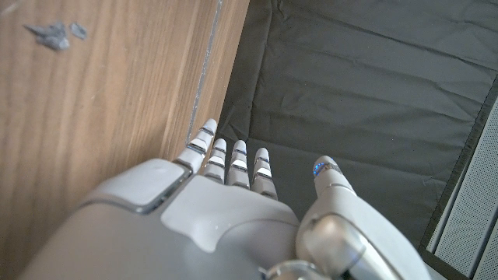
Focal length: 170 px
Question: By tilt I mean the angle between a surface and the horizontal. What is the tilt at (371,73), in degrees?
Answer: 88

